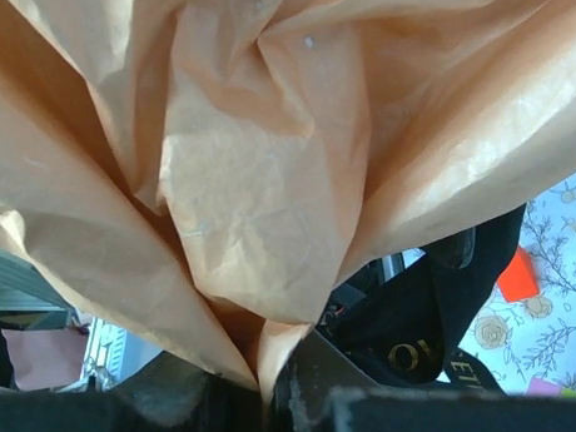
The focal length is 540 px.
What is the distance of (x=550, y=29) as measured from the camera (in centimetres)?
7.9

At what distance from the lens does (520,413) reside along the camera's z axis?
0.034m

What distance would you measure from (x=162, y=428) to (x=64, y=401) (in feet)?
0.040

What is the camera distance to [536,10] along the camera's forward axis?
8.1cm

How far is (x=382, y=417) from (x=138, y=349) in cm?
79.3

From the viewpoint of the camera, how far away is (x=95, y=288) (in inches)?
3.08

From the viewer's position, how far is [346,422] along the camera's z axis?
33 mm

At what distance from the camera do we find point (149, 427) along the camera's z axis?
3.9cm

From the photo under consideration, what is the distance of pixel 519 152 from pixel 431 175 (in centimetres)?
1.3

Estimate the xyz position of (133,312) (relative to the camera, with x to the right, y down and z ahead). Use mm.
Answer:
(-24, 15, 81)

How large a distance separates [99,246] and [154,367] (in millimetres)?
23

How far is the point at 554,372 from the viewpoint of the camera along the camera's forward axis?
0.382 m

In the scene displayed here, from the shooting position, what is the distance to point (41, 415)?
32mm

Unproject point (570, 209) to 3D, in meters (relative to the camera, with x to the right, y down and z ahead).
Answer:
(0.217, -0.005, 0.431)

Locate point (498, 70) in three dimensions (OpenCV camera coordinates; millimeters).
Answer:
(32, -22, 84)

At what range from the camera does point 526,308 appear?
16.41 inches
